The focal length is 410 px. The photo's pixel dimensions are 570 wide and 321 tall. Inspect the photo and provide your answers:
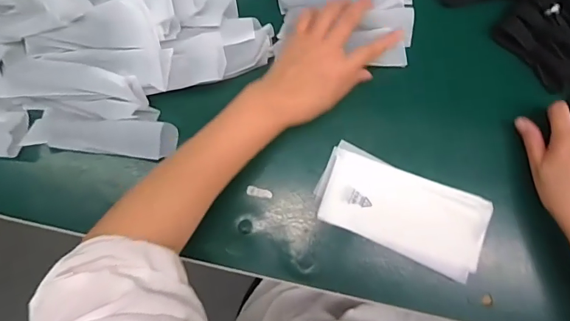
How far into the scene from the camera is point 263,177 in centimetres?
47.5

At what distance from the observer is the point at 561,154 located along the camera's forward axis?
38.2 centimetres

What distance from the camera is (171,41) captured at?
0.455 metres

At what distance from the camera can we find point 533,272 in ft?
1.479

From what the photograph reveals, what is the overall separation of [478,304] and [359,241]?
5.65 inches

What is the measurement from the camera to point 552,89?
0.439 metres

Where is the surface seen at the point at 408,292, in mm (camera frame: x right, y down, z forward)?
(133, 140, 436)

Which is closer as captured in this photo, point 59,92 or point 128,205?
point 128,205

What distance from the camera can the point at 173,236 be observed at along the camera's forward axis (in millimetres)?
411

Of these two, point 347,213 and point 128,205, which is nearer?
point 128,205

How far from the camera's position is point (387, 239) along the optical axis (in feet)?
1.441

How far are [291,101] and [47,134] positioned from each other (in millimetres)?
273

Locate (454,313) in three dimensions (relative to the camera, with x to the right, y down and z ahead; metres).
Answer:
(0.181, 0.161, 0.429)

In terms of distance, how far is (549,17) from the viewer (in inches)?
16.82

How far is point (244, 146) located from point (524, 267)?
34.3 centimetres

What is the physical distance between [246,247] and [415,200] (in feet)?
0.634

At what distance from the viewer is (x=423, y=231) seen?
43.8cm

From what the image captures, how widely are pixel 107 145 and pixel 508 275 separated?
1.515 ft

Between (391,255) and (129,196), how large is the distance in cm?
26.6

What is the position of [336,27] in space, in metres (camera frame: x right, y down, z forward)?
(0.054, -0.138, 0.406)
